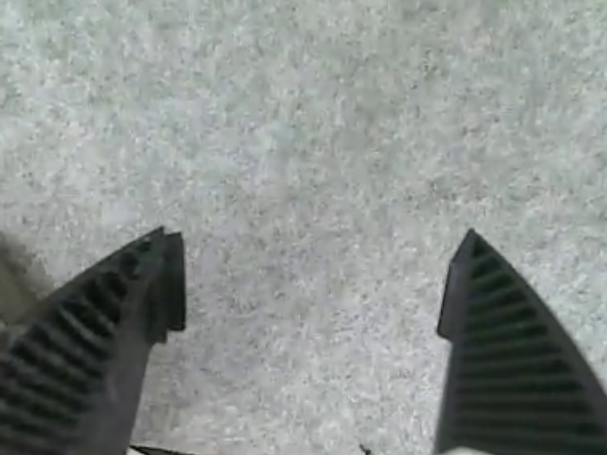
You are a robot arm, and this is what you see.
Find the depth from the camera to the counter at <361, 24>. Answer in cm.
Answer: 20.3 centimetres
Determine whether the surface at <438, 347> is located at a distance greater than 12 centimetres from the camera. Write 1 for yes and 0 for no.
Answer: 1
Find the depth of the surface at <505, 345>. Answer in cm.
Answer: 10.5 centimetres
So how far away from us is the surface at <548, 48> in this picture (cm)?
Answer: 21.2 centimetres
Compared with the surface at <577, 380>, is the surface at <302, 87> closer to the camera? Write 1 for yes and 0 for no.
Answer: 0
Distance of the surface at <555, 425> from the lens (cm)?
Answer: 9.2 centimetres
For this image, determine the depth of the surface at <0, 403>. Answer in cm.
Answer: 8.7 centimetres
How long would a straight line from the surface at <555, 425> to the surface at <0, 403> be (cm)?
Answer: 6.6 centimetres
